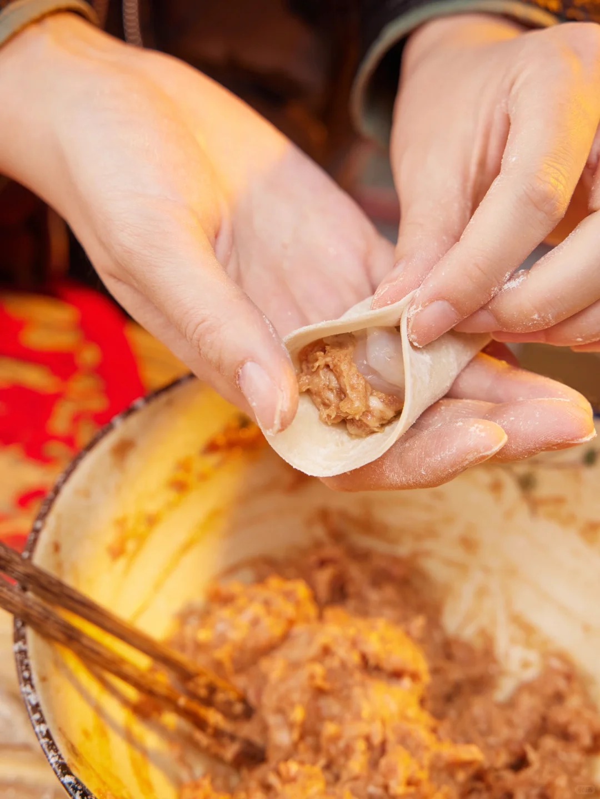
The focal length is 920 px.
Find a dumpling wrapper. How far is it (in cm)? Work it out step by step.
Location: (418, 392)
Opposite edges: (285, 460), (485, 334)
Apparent span = sqrt((485 - 285)^2 + (460 - 334)^2) = 236 px
True span ≈ 6.2 cm
Distance = focal length * true span / apparent span = 920 * 6.2 / 236 = 24.2 cm
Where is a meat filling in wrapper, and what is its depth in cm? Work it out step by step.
Location: (355, 379)
Opposite edges: (298, 355), (403, 397)
Apparent span = sqrt((403 - 298)^2 + (397 - 355)^2) = 113 px
True span ≈ 3.0 cm
Distance = focal length * true span / apparent span = 920 * 3.0 / 113 = 24.4 cm
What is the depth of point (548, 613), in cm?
30.3
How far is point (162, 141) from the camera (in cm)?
25.4
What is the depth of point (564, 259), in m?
0.222
